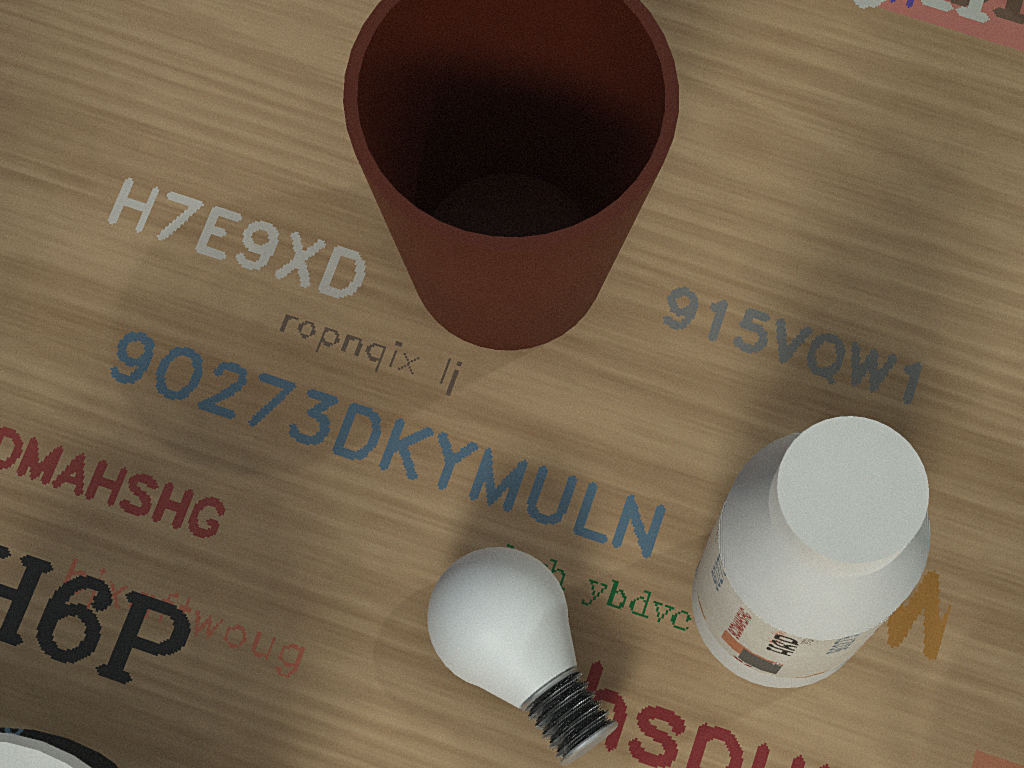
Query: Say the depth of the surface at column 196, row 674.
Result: The distance from the camera to the surface at column 196, row 674 is 20 in.
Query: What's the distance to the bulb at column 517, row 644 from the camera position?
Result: The scene depth at the bulb at column 517, row 644 is 19 in.
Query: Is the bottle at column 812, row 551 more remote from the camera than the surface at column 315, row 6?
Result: No.
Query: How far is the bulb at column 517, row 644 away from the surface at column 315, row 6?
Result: The distance of the bulb at column 517, row 644 from the surface at column 315, row 6 is about 7 in.
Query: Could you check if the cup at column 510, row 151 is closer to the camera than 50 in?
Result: Yes.
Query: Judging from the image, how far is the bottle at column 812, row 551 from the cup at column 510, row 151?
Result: The real-world distance between the bottle at column 812, row 551 and the cup at column 510, row 151 is approximately 7 in.
